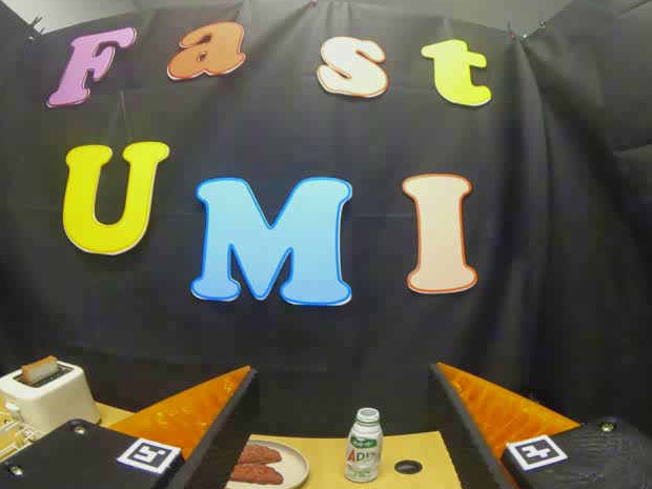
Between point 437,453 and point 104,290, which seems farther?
point 104,290

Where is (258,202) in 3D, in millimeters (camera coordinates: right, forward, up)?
(-143, 709, 100)

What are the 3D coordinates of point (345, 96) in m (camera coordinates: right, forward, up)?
(0.042, 0.743, 0.400)

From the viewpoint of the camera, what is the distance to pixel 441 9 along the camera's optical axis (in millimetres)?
817

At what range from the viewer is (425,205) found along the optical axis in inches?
28.25

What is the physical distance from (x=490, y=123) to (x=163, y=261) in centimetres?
86.6

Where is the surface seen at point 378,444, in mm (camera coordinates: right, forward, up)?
(77, 462, -370)

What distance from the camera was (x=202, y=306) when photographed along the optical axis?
68.8 cm

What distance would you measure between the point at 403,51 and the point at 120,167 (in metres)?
0.797

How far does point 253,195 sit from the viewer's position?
70.9cm

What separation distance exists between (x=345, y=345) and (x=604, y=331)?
0.565 metres

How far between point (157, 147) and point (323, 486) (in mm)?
881

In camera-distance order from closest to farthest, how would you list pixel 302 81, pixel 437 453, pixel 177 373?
pixel 437 453, pixel 177 373, pixel 302 81

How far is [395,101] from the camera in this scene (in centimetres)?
74.7

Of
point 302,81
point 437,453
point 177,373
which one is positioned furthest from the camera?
point 302,81

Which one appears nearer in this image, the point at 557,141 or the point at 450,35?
the point at 557,141

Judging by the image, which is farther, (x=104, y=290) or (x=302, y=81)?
(x=302, y=81)

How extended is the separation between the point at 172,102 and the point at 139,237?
1.249 ft

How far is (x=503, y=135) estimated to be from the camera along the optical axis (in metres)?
0.753

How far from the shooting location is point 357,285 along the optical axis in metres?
0.702

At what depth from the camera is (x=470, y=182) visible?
734mm

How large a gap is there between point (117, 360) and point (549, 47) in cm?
149.0

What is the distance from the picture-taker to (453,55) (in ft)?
2.528
